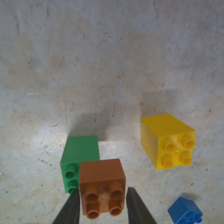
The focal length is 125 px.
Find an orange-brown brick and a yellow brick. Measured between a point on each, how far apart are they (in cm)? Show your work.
Orange-brown brick: at (101, 174), depth ≈ 8.8 cm
Yellow brick: at (161, 135), depth ≈ 10.2 cm
Gap in the image plane ≈ 5.3 cm
Depth gap = 10.2 − 8.8 = 1.4 cm
Distance = √(gap in the image plane² + depth gap²) = √(5.3² + 1.4²) = 5.5 cm
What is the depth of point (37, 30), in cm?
9.7
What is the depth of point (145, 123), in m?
0.124
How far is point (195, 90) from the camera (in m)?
0.130
